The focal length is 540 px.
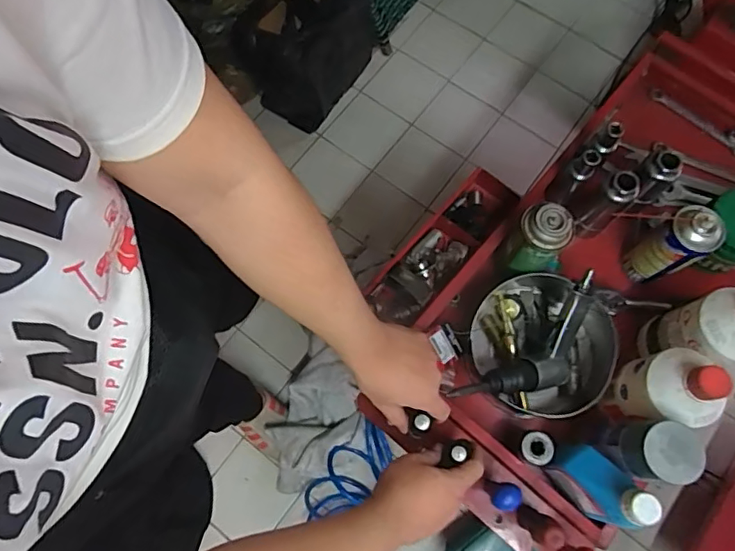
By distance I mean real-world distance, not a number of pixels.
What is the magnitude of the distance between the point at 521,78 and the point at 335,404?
3.982 feet

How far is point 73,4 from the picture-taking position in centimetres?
22.3

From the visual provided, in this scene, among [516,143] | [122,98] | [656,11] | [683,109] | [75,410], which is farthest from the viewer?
[656,11]

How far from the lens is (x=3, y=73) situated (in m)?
0.203

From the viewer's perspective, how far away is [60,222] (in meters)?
0.258

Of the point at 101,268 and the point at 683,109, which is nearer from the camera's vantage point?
the point at 101,268

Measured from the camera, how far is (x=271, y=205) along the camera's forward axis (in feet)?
1.243

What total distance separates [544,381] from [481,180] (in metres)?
0.329

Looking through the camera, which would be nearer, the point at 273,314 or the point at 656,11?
the point at 273,314

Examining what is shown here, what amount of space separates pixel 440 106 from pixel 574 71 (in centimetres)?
48.2

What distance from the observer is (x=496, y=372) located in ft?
2.254

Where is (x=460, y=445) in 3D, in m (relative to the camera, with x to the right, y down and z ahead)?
(0.105, 0.191, 0.614)

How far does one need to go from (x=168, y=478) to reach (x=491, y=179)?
1.081 metres

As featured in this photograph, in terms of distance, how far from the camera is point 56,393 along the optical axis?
28.7 centimetres

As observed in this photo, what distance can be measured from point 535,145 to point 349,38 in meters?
0.663

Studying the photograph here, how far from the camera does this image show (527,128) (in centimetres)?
170.5

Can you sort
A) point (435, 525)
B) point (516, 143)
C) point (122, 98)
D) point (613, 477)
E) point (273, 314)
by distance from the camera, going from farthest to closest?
1. point (516, 143)
2. point (273, 314)
3. point (613, 477)
4. point (435, 525)
5. point (122, 98)

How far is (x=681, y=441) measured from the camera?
1.851 feet

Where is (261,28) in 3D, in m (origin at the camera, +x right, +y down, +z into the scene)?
(-0.280, -0.654, 1.401)

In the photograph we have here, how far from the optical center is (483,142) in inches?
65.58

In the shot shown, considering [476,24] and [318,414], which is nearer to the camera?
[318,414]

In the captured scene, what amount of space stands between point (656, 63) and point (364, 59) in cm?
79.6

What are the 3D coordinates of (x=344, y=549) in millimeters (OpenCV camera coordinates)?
(-19, 219, 438)
